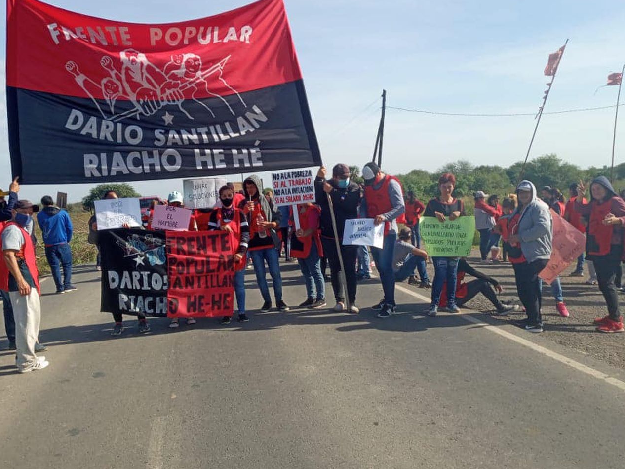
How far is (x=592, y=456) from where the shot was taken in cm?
344

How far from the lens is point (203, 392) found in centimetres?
480

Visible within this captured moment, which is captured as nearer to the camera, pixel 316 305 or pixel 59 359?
pixel 59 359

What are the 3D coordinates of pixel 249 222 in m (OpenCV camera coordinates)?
(-0.88, -0.17, 7.46)

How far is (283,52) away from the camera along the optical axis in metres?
7.04

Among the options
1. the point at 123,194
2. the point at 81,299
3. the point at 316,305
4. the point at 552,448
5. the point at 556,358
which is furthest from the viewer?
the point at 123,194

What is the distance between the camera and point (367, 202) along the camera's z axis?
7.60 meters

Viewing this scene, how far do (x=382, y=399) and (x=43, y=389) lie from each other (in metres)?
3.23

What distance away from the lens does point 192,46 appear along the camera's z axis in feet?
21.6

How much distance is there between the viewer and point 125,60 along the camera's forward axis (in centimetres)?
624

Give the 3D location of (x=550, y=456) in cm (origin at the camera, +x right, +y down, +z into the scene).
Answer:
(153, 143, 344)

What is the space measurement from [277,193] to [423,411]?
4308mm

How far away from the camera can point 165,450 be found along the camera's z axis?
3.72 metres

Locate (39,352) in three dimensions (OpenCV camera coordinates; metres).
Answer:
(-3.29, 1.42, 6.42)

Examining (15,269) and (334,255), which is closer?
(15,269)

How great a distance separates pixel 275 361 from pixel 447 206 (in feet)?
12.0

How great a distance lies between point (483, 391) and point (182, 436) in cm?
252

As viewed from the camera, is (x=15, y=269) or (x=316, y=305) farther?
(x=316, y=305)

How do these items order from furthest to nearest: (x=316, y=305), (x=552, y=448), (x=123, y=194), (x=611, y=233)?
1. (x=123, y=194)
2. (x=316, y=305)
3. (x=611, y=233)
4. (x=552, y=448)

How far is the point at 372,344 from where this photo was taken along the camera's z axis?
6097 mm

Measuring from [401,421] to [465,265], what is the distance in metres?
4.40

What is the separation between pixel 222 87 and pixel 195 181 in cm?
349

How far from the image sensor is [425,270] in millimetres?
10358
